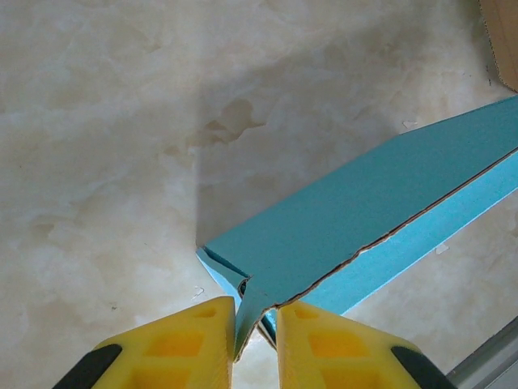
How far sideways, vertically and forward or back is the brown cardboard at pixel 504,40 from the tool tip? Report lengths in centimetres. Count right and up and forward as positive.
=> (22.7, 7.4, 25.5)
